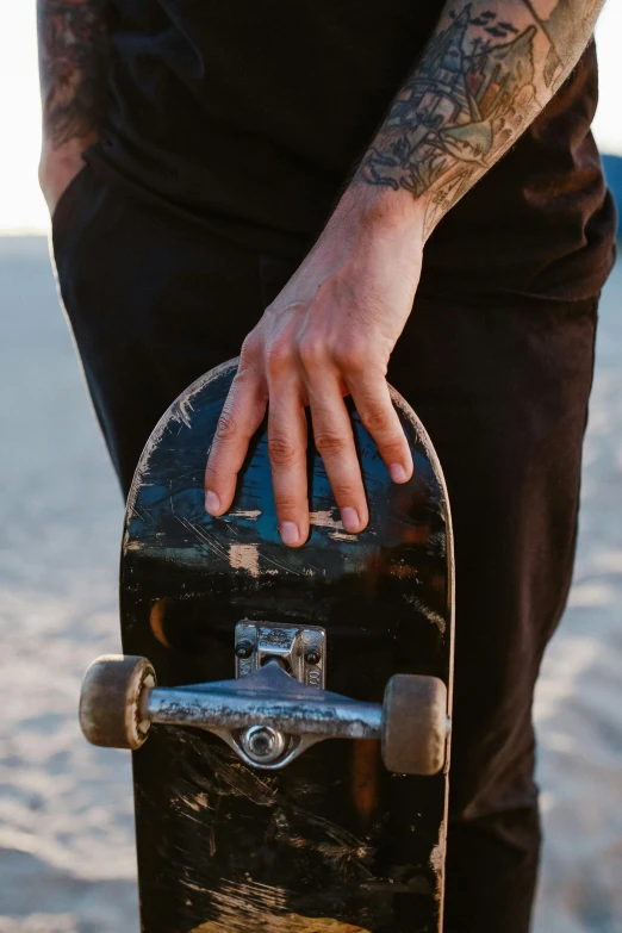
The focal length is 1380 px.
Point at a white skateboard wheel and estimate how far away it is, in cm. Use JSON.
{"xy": [415, 725], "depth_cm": 73.4}
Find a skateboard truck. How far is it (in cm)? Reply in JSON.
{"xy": [269, 703], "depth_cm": 76.3}
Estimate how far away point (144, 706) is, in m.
0.77
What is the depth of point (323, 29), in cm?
83.2
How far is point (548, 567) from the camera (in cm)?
95.8
